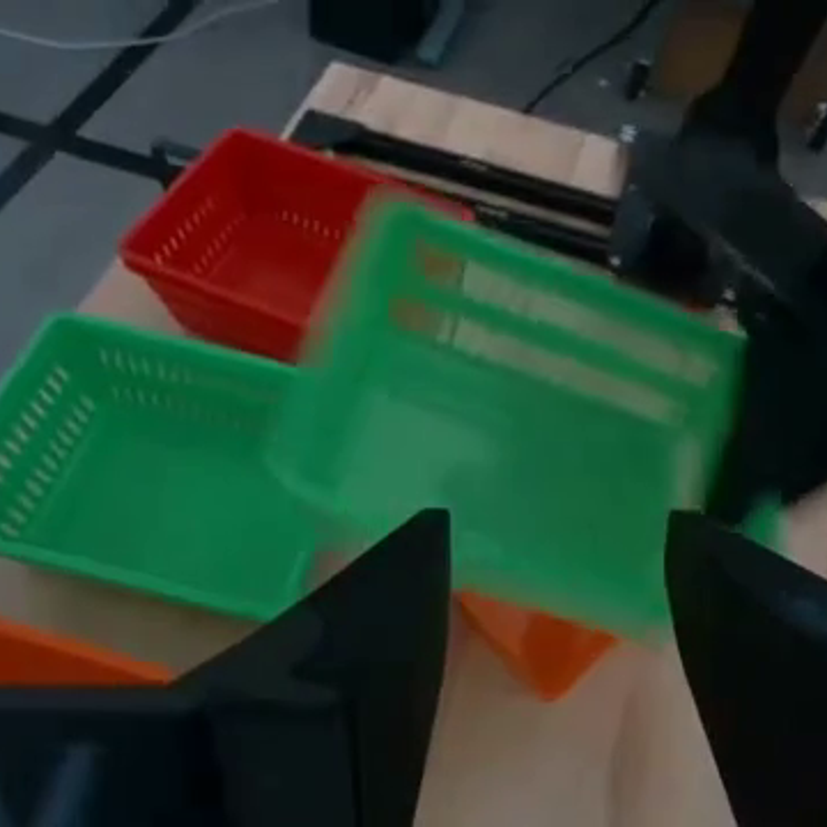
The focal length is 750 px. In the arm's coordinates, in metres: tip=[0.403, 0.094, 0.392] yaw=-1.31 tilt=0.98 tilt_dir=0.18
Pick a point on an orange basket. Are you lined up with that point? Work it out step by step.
Orange basket: at (547, 646)
Where the gripper would land if lowered straight down: below the image
Error right in the image: about 0.066 m
Error up in the image: about 0.124 m
Image right, in the arm's axes = (cos(yaw), sin(yaw)) = (cos(-1.31), sin(-1.31)) = (0.258, -0.966)
Image up, in the arm's axes = (-sin(yaw), cos(yaw)) = (0.966, 0.258)
Move = error right * image right + error up * image up = 0.066 * (0.258, -0.966) + 0.124 * (0.966, 0.258) = (0.137, -0.032) m
Target = tip + move = (0.403, 0.094) + (0.137, -0.032) = (0.540, 0.062) m
Length of the move = sqrt(0.137^2 + (-0.032)^2) = 0.141 m
Lined up (within 0.02 m)? 0.141 >= 0.02, so no
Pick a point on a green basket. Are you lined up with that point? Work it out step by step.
Green basket: at (102, 481)
Where the gripper would land if lowered straight down: below the image
Error right in the image: about -0.184 m
Error up in the image: about 0.142 m
Image right, in the arm's axes = (cos(yaw), sin(yaw)) = (cos(-1.31), sin(-1.31)) = (0.258, -0.966)
Image up, in the arm's axes = (-sin(yaw), cos(yaw)) = (0.966, 0.258)
Move = error right * image right + error up * image up = -0.184 * (0.258, -0.966) + 0.142 * (0.966, 0.258) = (0.090, 0.214) m
Target = tip + move = (0.403, 0.094) + (0.090, 0.214) = (0.493, 0.308) m
Length of the move = sqrt(0.090^2 + 0.214^2) = 0.232 m
Lined up (within 0.02 m)? 0.232 >= 0.02, so no
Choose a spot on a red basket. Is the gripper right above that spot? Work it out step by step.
Red basket: at (235, 242)
Where the gripper would land if lowered straight down: below the image
Error right in the image: about -0.156 m
Error up in the image: about 0.321 m
Image right, in the arm's axes = (cos(yaw), sin(yaw)) = (cos(-1.31), sin(-1.31)) = (0.258, -0.966)
Image up, in the arm's axes = (-sin(yaw), cos(yaw)) = (0.966, 0.258)
Move = error right * image right + error up * image up = -0.156 * (0.258, -0.966) + 0.321 * (0.966, 0.258) = (0.270, 0.234) m
Target = tip + move = (0.403, 0.094) + (0.270, 0.234) = (0.673, 0.328) m
Length of the move = sqrt(0.270^2 + 0.234^2) = 0.357 m
Lined up (within 0.02 m)? 0.357 >= 0.02, so no
